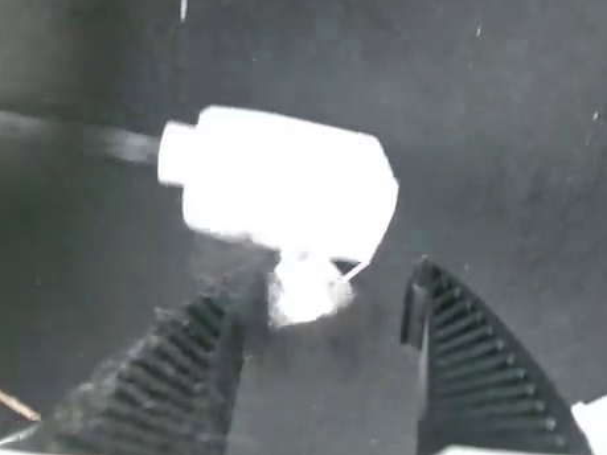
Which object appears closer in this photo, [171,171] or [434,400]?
[434,400]

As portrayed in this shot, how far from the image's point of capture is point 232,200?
0.454 ft

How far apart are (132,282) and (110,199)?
3.0cm

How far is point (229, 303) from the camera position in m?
0.117

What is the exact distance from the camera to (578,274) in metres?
0.178

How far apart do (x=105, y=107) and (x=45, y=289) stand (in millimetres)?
68

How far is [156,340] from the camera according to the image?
10.4 cm

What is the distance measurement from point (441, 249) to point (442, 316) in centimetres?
6.7

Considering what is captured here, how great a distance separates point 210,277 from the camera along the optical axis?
0.611 feet

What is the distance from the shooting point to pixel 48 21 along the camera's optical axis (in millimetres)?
147

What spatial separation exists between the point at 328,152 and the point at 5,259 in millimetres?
111

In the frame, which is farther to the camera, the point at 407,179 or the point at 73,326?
the point at 73,326

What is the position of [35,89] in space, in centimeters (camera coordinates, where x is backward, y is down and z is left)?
(-15.6, -3.6, 7.0)

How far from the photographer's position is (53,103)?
0.158 metres

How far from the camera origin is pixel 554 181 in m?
0.163

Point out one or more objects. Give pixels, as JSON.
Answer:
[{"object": "black cord", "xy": [27, 128]}]

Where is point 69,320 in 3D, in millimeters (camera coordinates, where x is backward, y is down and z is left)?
(-199, 30, 76)

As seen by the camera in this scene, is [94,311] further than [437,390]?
Yes
